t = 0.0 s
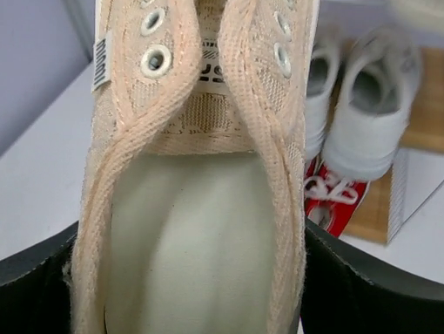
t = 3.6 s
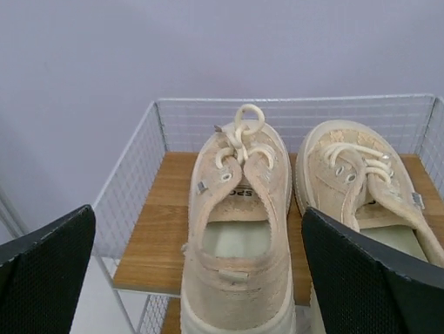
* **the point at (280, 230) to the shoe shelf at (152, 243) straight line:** 5.5 inches
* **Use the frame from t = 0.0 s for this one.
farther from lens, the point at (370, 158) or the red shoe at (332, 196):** the red shoe at (332, 196)
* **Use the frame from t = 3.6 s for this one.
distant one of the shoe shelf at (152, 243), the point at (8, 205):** the point at (8, 205)
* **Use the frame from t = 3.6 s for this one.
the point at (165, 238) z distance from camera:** 12.3 inches
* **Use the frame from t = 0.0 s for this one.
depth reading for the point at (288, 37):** 3.9 inches
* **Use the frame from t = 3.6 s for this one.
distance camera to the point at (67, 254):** 4.5 inches
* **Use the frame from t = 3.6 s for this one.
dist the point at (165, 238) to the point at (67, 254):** 7.9 inches
